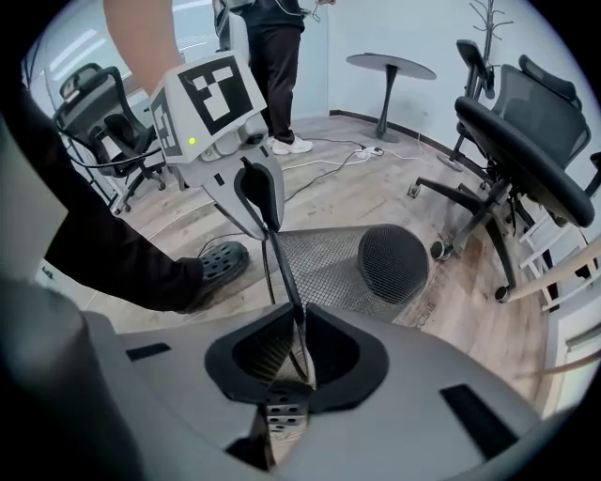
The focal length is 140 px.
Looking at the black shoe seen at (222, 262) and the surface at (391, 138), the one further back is the surface at (391, 138).
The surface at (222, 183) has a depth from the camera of 125 mm.
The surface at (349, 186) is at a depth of 638 mm.
